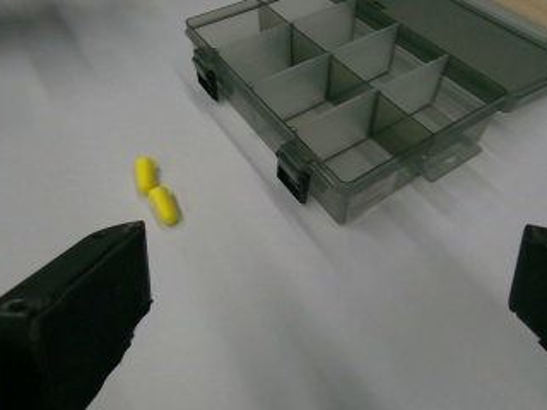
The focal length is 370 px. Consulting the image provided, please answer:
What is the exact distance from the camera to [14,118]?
297mm

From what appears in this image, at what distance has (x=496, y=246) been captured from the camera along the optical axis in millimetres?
206

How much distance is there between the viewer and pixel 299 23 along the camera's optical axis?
0.281m

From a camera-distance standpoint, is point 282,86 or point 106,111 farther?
point 106,111

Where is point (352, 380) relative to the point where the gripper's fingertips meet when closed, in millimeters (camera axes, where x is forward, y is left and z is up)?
(62, -23, -76)

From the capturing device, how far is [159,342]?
19.0cm

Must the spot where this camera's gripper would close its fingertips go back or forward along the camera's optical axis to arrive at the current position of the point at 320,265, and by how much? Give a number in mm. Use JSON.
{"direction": "forward", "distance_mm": 96}

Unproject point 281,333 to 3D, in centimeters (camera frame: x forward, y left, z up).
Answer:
(18.8, -0.4, -6.5)

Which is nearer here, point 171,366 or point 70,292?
point 70,292

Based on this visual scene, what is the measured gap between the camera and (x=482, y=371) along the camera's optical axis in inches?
6.72

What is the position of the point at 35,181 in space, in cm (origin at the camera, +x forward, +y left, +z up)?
(25.8, 16.1, 1.6)

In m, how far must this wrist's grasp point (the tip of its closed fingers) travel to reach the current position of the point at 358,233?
0.112

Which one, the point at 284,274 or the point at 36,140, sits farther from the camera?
the point at 36,140

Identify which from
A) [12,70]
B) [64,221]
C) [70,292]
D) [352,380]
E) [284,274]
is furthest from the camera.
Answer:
[12,70]

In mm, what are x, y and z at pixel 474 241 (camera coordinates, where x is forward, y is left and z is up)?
(209, -117, -21)

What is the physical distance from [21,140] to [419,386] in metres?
0.308

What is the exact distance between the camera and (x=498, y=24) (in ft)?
1.066

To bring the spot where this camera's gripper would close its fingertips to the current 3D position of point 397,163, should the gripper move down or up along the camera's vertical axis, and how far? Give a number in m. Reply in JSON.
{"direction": "up", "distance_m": 0.029}

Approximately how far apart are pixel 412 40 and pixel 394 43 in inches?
0.64

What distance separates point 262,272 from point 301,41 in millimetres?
173

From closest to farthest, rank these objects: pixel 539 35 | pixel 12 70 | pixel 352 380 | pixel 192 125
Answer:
1. pixel 352 380
2. pixel 192 125
3. pixel 539 35
4. pixel 12 70

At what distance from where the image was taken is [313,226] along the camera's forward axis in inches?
8.76

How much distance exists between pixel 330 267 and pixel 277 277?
0.099 feet

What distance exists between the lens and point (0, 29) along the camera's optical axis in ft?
1.226

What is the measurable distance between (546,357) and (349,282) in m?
0.100

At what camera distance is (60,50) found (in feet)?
1.140

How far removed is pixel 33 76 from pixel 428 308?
1.174 feet
